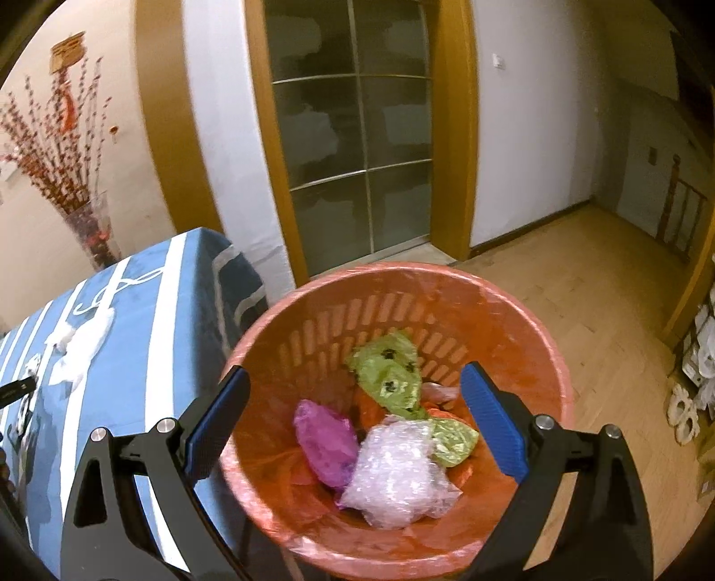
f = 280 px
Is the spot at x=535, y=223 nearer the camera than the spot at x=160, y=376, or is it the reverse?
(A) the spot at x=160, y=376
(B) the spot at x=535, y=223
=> A
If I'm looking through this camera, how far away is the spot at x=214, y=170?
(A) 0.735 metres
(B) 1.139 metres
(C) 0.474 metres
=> A
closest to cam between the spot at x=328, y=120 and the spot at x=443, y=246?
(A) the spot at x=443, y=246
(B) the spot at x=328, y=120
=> B
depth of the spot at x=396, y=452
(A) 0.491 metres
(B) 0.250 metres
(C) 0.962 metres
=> B
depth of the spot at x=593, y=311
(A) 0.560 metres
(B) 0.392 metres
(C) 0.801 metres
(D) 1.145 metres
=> D
